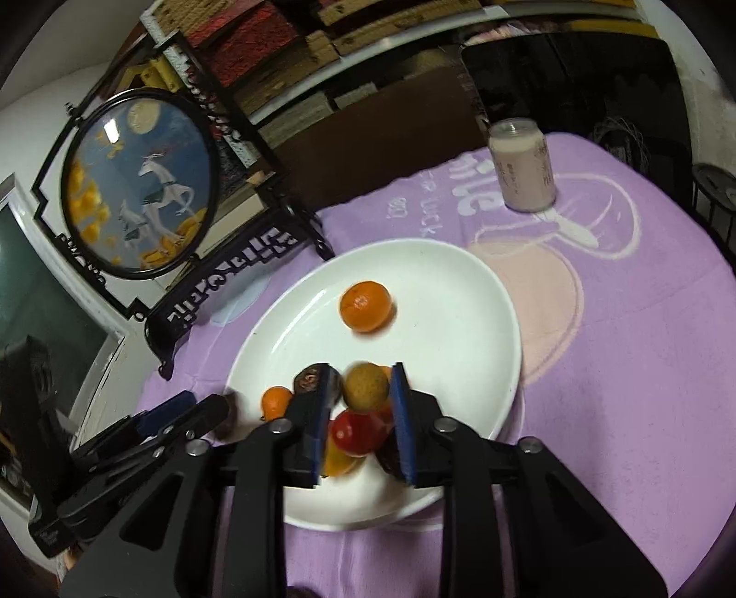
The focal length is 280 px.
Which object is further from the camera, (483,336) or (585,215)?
(585,215)

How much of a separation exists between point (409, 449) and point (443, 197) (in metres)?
0.350

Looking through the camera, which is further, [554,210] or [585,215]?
[554,210]

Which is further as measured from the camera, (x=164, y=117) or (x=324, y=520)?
(x=164, y=117)

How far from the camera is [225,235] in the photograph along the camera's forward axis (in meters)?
1.166

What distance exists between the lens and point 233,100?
27.9 cm

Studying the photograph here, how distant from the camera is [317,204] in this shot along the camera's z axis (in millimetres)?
1092

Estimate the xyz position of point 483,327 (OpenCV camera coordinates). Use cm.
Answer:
(8.2, 1.8, 18.3)

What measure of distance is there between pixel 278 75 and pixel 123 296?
116.5cm

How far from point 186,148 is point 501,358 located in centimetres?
43.8

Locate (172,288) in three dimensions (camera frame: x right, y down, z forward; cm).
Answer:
(-33.4, -2.1, 41.1)

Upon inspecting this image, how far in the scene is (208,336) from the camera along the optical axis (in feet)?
1.415

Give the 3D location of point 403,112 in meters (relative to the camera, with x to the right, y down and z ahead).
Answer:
(0.132, -0.634, 0.796)

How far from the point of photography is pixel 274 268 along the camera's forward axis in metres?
0.464

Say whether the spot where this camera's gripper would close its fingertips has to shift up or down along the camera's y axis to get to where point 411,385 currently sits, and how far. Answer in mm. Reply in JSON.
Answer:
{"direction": "down", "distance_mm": 24}

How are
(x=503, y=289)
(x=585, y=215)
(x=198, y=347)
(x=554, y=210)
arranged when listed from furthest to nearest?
1. (x=198, y=347)
2. (x=554, y=210)
3. (x=585, y=215)
4. (x=503, y=289)

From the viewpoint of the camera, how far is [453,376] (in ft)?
0.591

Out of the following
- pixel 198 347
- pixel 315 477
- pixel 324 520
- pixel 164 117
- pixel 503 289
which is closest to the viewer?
pixel 315 477

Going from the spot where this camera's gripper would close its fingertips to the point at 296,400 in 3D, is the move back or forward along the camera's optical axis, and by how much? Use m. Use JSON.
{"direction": "back", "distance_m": 0.034}

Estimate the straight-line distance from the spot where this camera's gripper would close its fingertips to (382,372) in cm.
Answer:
4.3

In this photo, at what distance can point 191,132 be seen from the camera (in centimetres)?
28.6

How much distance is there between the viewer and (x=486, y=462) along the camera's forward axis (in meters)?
0.060

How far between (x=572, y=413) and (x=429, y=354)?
0.113 m

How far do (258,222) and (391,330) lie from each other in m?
0.280

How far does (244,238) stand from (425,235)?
0.271 metres

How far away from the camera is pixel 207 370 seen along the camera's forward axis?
357 mm

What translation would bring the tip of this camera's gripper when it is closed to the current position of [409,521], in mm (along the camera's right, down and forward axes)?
(26, 96, 2)
